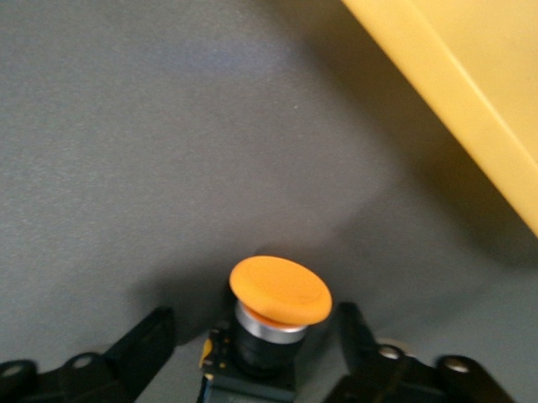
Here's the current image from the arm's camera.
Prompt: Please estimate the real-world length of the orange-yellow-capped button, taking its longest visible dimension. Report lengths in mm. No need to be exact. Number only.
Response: 41

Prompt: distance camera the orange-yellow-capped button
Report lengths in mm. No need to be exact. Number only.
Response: 126

